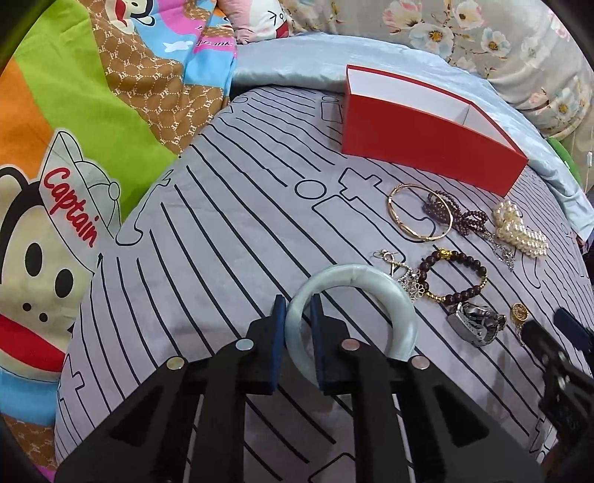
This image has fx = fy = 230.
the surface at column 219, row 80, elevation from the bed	2.4 cm
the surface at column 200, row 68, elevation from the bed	4.8 cm
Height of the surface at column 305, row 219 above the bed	0.0 cm
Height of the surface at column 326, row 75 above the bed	3.2 cm
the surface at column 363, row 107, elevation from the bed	5.4 cm
